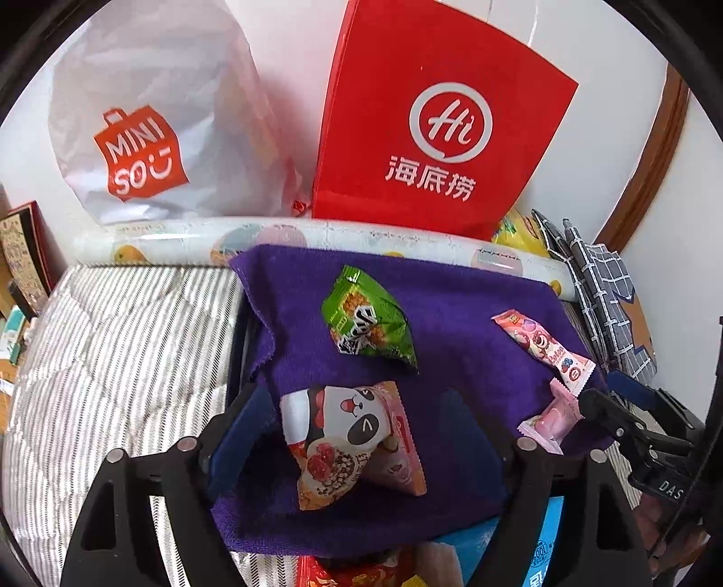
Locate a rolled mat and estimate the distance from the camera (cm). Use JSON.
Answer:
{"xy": [181, 235], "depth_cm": 19.5}

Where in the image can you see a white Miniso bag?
[149,127]

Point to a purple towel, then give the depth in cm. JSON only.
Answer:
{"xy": [452, 307], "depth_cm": 25.3}

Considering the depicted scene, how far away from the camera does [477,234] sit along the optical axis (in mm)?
300

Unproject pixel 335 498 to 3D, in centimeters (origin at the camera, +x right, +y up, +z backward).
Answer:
(-0.9, -8.1, -10.3)

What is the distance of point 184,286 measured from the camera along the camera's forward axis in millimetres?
209

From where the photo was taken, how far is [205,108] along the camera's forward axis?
13.8cm

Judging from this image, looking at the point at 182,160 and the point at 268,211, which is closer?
the point at 182,160

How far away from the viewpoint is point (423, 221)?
0.284 m

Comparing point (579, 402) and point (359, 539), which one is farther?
point (579, 402)

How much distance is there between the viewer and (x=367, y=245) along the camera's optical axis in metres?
0.231

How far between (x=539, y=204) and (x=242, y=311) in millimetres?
523

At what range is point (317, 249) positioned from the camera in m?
0.217

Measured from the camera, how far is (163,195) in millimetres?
182

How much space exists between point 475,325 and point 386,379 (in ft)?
0.373

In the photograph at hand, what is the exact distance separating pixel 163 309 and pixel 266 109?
204mm

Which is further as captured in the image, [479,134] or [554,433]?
[479,134]

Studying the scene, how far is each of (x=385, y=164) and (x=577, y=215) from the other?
1.608 ft

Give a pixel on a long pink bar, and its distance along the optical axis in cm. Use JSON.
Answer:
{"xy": [542, 352], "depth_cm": 22.3}

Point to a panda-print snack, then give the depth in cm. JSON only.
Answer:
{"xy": [348, 434], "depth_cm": 11.0}

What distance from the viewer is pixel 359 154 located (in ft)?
0.742

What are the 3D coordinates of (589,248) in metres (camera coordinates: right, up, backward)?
(0.425, 0.119, -0.363)

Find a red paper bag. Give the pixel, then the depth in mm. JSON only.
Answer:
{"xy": [434, 118], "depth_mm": 196}
